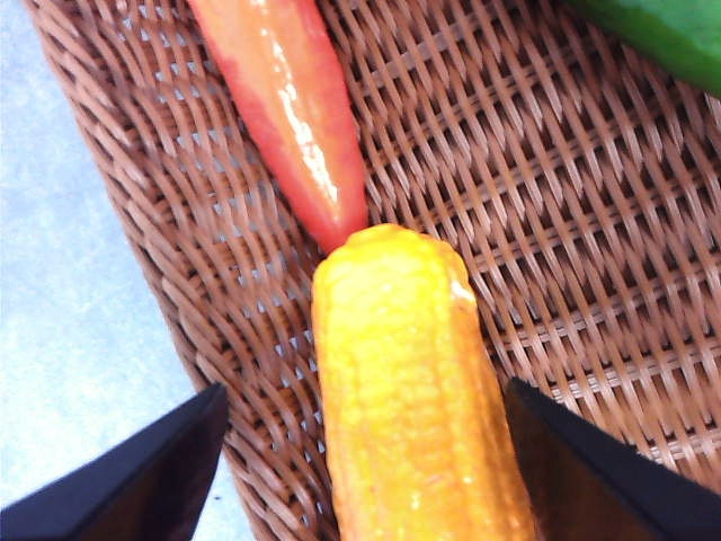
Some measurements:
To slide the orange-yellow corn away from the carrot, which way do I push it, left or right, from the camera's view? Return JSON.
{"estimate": "right"}

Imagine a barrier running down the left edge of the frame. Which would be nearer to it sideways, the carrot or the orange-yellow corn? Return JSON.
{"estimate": "the carrot"}

